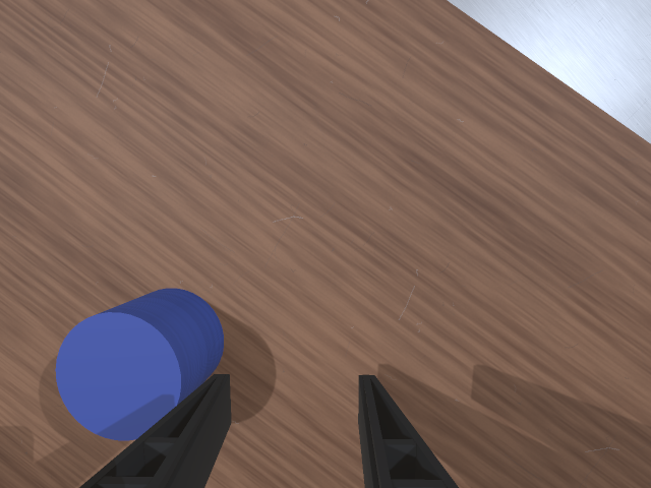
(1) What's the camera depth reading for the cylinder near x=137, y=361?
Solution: About 14.7 cm.
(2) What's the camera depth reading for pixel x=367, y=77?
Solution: About 17.2 cm.
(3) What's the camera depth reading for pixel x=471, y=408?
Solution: About 18.0 cm.
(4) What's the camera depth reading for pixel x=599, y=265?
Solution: About 16.9 cm.
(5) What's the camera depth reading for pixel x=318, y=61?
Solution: About 17.3 cm.
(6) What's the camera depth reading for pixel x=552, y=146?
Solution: About 16.7 cm.
